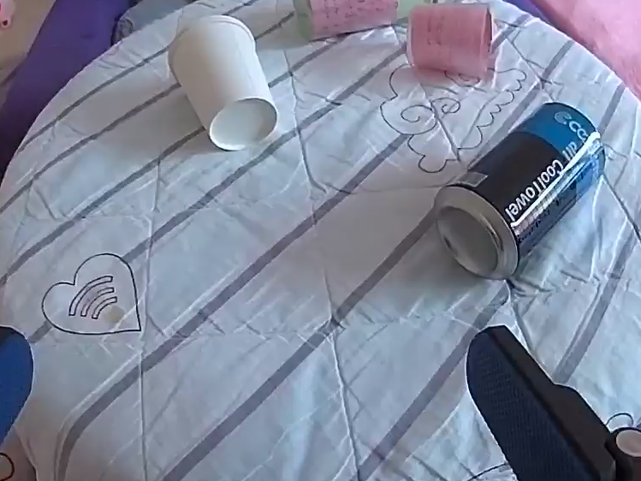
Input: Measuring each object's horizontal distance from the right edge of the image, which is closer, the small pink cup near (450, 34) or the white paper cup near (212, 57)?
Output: the small pink cup
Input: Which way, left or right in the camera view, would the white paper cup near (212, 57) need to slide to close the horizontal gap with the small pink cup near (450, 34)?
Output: right
